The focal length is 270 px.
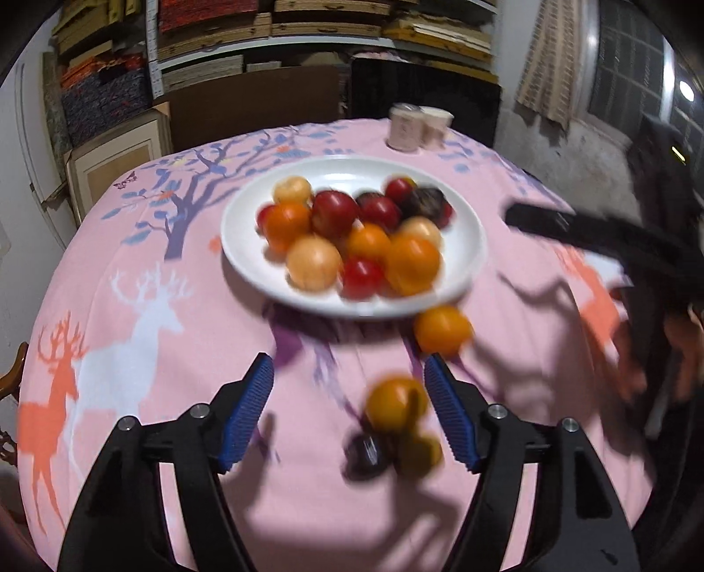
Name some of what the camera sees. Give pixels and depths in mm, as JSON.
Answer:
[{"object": "dark fruit", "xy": [365, 453], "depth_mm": 123}]

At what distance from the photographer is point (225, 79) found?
858 millimetres

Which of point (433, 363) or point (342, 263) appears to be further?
point (342, 263)

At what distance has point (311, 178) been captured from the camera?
0.322 meters

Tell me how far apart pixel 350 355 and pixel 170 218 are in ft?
0.973

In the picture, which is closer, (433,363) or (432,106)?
(433,363)

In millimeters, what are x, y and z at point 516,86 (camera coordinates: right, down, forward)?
(1049, -1266, 1072)

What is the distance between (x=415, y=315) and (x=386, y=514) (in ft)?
0.488

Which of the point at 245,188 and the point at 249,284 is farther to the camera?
the point at 245,188

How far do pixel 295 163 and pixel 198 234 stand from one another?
0.149 metres

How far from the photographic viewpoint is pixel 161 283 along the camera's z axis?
22.0cm

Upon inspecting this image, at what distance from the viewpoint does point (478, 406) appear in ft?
0.254

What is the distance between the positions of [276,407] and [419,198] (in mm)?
210

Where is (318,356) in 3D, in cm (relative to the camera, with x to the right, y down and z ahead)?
(-2.1, 4.5, 18.2)

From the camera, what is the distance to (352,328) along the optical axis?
20.3 centimetres

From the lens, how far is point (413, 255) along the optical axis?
18.4 cm

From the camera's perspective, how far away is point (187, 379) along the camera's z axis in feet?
0.524

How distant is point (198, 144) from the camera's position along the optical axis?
99.8 centimetres
